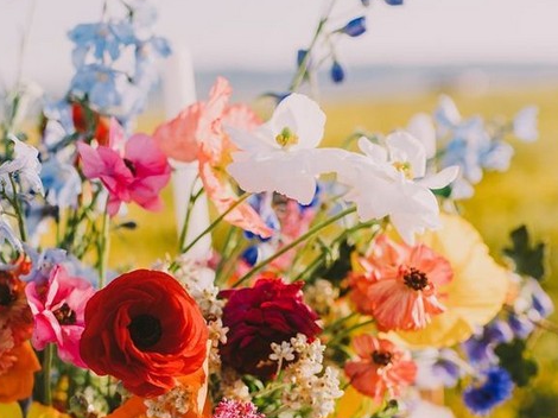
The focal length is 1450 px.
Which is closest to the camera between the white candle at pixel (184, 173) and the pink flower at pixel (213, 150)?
the pink flower

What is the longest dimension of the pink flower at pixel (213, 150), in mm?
about 79 millimeters

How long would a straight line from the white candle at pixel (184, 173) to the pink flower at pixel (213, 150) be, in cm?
about 13.8 centimeters

